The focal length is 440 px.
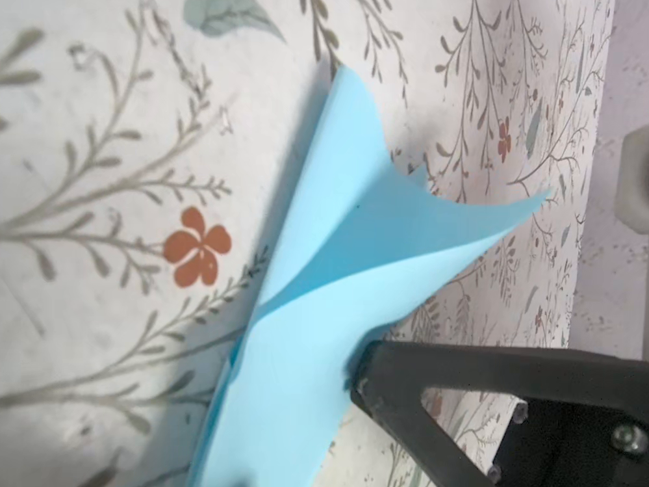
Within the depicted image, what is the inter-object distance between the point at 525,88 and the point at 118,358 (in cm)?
22.8

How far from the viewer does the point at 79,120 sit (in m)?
0.06

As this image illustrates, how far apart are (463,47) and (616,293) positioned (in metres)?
0.41

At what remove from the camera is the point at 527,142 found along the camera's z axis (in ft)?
0.83

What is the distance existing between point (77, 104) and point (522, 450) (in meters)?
0.15

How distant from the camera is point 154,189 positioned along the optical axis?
6.8cm

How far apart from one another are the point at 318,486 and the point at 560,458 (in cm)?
6.8

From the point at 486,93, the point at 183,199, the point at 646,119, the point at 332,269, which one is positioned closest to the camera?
the point at 183,199

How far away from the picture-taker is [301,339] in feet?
0.33

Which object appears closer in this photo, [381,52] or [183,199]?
[183,199]

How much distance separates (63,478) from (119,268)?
0.102 ft

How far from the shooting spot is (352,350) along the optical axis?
0.12 m

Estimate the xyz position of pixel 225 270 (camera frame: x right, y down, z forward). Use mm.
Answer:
(-20, 5, 82)

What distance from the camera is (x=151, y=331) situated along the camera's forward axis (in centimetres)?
6.9

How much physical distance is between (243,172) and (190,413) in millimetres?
44

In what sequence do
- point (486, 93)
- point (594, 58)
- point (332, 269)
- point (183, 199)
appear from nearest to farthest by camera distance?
point (183, 199) → point (332, 269) → point (486, 93) → point (594, 58)

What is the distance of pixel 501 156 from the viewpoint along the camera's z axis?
0.712 feet

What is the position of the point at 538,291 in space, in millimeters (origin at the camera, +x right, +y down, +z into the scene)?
(140, 33, 320)

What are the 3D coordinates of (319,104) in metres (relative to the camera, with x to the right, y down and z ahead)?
(-0.002, -0.029, 0.103)

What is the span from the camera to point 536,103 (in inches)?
10.05

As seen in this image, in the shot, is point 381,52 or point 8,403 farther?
point 381,52

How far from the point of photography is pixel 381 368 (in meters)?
0.12

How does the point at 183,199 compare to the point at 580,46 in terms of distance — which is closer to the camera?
the point at 183,199
